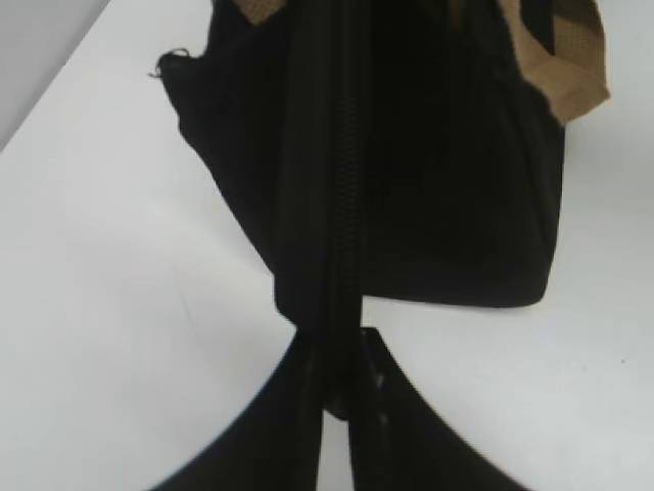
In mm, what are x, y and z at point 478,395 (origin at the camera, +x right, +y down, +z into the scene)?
(77, 85, 262)

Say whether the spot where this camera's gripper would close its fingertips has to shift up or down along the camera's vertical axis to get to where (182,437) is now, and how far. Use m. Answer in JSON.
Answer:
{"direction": "down", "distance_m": 0.092}

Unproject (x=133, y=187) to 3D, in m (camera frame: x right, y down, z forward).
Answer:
(-0.145, -0.032, 0.372)

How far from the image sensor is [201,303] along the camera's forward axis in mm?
328

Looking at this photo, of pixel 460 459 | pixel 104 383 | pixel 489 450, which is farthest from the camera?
pixel 104 383

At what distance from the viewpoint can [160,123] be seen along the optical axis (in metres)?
0.382

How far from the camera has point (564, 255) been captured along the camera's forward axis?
267 millimetres

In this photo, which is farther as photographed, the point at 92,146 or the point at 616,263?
the point at 92,146

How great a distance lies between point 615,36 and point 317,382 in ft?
0.967

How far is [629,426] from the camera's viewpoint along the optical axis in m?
0.238

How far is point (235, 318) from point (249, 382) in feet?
0.131

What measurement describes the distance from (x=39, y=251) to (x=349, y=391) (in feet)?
1.195

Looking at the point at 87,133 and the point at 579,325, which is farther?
the point at 87,133

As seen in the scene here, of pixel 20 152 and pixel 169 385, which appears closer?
pixel 169 385

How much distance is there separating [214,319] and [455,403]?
0.508ft

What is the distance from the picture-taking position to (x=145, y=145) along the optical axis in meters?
0.380

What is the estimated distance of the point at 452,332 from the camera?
0.274 m

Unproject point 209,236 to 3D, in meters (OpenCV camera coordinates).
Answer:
(-0.082, 0.004, 0.341)

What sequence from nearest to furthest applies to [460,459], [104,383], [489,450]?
[460,459]
[489,450]
[104,383]

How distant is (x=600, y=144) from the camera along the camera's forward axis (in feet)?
0.909

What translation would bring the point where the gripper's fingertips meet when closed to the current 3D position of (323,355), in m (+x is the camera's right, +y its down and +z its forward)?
(-0.004, -0.008, -0.019)

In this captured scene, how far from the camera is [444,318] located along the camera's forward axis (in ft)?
0.913

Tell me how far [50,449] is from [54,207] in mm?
175

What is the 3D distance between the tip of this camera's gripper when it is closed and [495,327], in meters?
0.172

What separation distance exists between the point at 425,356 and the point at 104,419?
211 mm

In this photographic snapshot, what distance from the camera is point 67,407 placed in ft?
1.109

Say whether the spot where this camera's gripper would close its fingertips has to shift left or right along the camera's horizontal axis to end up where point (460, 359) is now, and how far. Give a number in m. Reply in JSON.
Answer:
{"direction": "right", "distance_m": 0.067}
